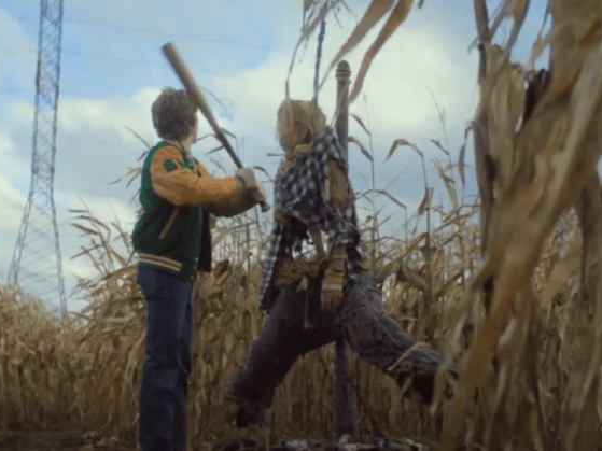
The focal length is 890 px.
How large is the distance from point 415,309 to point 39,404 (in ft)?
13.1

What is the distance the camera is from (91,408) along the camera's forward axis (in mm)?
5830

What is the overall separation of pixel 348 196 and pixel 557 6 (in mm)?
2692

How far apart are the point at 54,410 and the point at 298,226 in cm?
451

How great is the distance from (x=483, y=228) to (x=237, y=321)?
3.63 metres

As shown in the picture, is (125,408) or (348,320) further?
(125,408)

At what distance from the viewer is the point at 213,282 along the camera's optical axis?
4341 mm

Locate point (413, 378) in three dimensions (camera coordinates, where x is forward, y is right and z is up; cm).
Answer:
(293, 37, -50)

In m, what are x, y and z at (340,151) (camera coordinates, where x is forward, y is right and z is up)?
(3.43, 0.15, 0.29)

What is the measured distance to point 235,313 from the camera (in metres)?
4.48

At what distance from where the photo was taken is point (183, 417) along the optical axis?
3541 mm

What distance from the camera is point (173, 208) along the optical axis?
3376mm

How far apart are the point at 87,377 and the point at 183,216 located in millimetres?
2691

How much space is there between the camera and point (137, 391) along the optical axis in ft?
15.2

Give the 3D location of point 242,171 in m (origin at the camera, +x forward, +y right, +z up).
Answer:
(3.35, -0.22, 0.20)

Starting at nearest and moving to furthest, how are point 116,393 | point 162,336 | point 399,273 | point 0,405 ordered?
point 162,336, point 399,273, point 116,393, point 0,405

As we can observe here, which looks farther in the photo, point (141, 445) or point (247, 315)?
point (247, 315)

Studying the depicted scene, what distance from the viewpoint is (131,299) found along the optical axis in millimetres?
4617

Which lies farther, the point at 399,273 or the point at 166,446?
the point at 399,273

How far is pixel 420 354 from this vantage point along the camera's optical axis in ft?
9.79

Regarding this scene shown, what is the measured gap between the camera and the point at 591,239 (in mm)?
921

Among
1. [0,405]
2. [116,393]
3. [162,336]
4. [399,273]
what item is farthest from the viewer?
[0,405]

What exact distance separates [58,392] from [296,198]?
4.78 metres
